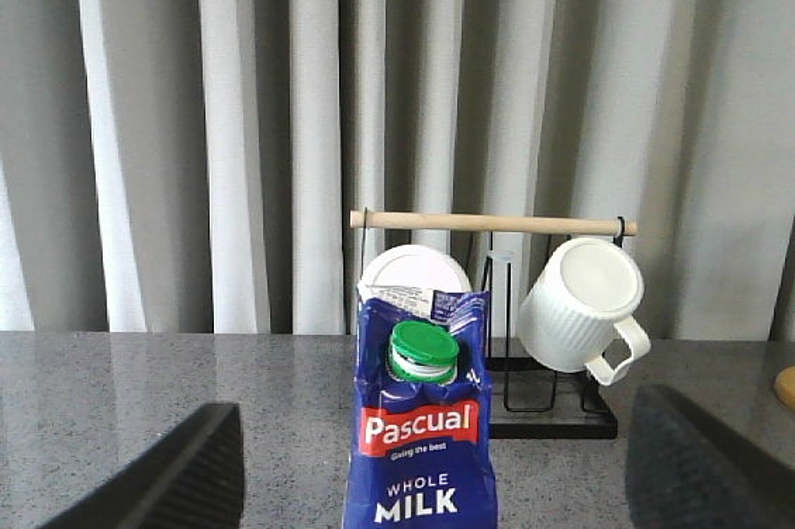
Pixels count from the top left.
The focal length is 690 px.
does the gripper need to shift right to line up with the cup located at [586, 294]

Yes.

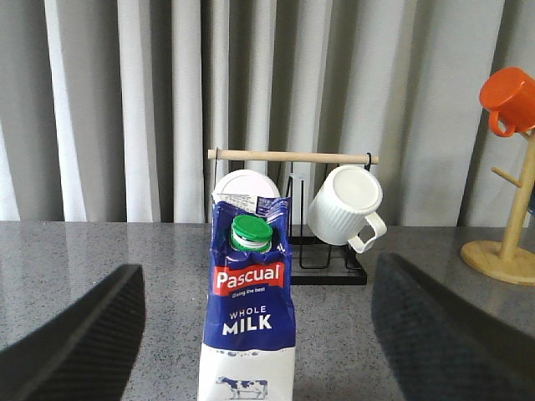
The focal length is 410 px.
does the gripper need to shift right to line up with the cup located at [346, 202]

Yes.

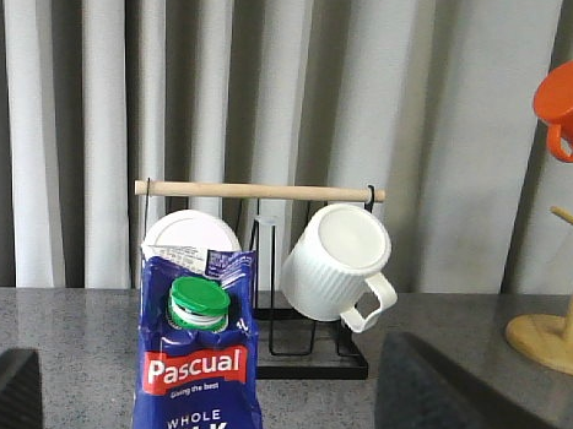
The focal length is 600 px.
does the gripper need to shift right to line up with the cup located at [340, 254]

Yes.

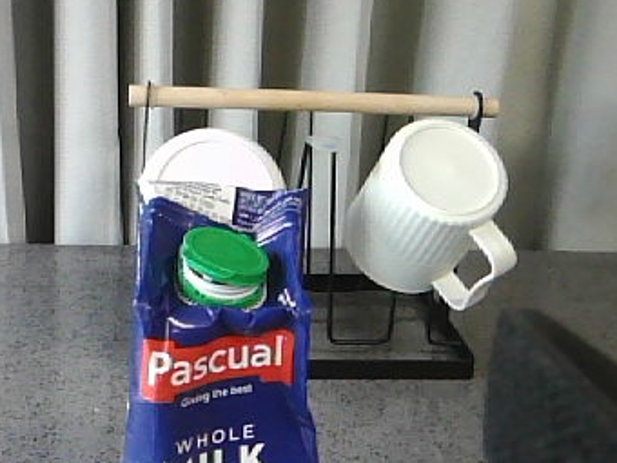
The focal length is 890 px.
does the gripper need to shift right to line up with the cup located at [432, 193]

Yes.

